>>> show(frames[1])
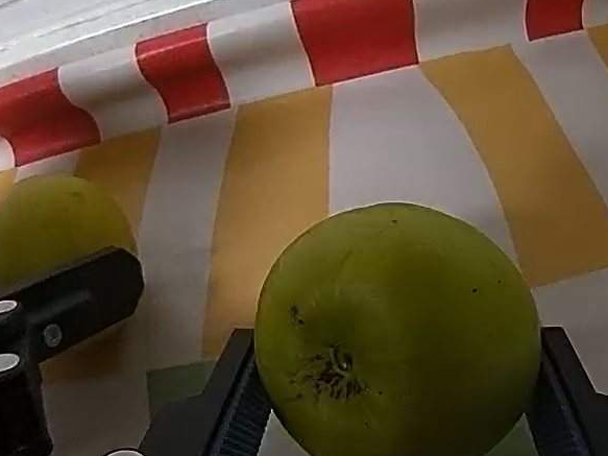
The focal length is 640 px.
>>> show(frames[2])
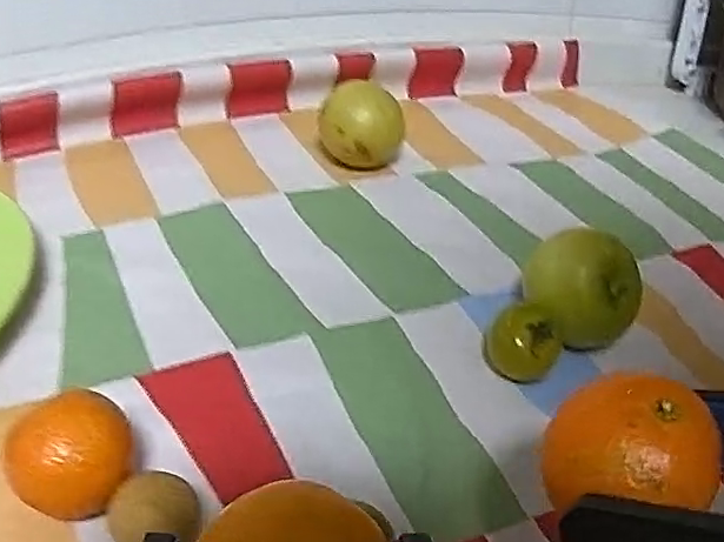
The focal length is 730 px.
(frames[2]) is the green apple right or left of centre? right
